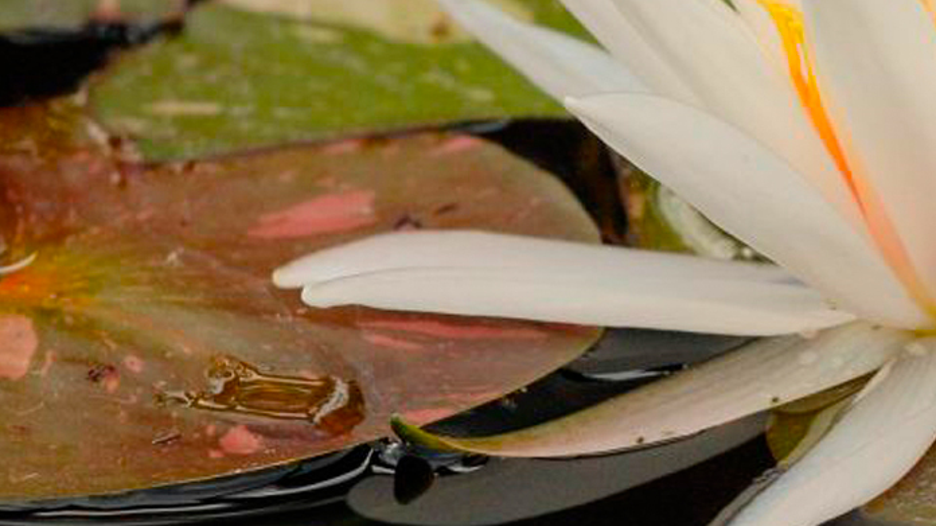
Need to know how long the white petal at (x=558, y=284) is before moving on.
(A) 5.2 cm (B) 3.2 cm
A

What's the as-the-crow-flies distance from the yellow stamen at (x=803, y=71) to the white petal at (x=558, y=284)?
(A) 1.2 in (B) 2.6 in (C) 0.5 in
A

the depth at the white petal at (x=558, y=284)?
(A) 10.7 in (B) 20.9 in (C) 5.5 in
A

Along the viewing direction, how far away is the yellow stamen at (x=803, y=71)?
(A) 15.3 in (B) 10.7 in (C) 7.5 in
B

